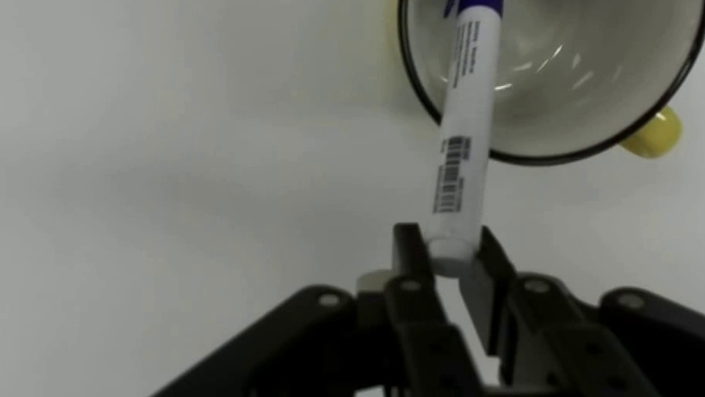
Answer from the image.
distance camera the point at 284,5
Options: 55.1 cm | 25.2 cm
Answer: 25.2 cm
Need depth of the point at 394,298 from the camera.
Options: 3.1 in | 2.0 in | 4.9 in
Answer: 4.9 in
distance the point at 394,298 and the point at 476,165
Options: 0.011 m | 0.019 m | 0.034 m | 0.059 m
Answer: 0.059 m
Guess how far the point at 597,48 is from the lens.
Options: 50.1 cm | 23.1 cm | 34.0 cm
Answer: 23.1 cm
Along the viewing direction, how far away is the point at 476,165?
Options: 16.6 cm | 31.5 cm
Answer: 16.6 cm
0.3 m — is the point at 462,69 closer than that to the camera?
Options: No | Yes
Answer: Yes
